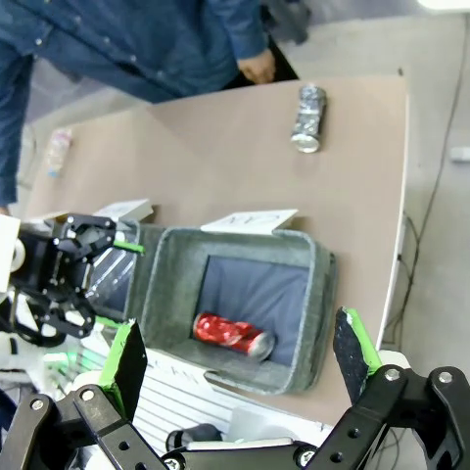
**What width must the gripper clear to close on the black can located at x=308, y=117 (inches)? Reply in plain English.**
The black can located at x=308, y=117 is approximately 1.8 inches in width.

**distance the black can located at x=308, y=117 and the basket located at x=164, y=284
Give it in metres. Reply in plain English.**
Straight-line distance, the black can located at x=308, y=117 to the basket located at x=164, y=284: 0.387 metres.

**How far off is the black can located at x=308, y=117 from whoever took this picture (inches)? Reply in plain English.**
The z-distance from the camera to the black can located at x=308, y=117 is 22.8 inches.

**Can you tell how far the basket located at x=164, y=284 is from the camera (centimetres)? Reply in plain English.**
From where the picture was taken, the basket located at x=164, y=284 is about 62.9 centimetres away.

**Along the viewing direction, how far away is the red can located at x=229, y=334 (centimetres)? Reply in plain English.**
Seen from the camera, the red can located at x=229, y=334 lies at a depth of 55.3 centimetres.

